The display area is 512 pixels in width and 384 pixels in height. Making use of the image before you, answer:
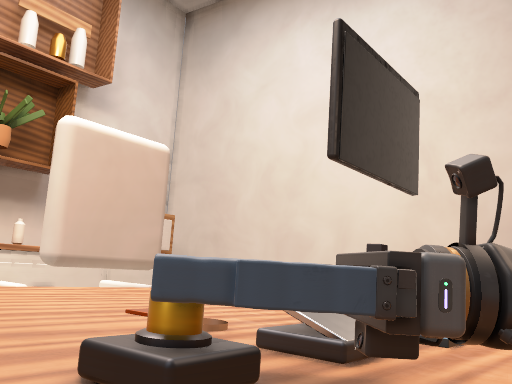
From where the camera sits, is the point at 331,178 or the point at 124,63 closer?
the point at 331,178

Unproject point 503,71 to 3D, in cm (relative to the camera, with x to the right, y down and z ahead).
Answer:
(134.2, -65.3, 263.1)

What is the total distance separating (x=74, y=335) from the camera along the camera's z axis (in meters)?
0.485

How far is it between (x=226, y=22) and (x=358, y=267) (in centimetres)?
400.6

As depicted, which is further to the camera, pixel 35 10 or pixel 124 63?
pixel 124 63

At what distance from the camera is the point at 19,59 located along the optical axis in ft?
9.253

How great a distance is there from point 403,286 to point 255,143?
3363 mm

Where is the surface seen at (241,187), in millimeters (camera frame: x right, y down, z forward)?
(-108, -33, 3607)

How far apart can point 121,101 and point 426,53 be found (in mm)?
2209

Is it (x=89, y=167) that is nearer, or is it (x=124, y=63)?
(x=89, y=167)

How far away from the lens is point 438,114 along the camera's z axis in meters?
2.806

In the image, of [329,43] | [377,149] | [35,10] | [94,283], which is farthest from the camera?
[329,43]

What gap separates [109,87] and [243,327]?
3.326 meters

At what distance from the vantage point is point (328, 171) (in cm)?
318.4

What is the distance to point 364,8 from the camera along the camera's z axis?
10.561 feet

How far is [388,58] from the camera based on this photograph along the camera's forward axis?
3.055 metres

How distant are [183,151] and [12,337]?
3.647 meters

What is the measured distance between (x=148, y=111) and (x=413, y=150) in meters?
2.454

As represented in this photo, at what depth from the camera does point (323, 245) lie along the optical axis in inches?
122.75

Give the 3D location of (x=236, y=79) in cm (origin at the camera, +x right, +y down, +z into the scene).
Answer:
(-15.3, -88.5, 381.5)

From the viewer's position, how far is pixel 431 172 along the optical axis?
2777 mm

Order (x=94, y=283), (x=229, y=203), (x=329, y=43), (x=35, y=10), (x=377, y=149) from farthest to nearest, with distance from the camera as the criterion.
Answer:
(x=229, y=203), (x=329, y=43), (x=35, y=10), (x=94, y=283), (x=377, y=149)

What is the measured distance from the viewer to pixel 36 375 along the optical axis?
1.048 ft
